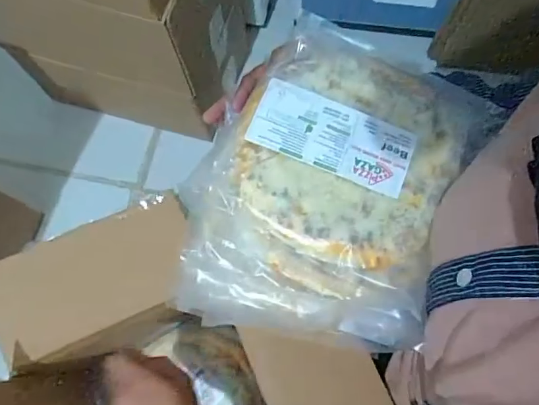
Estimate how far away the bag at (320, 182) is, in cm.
41.0
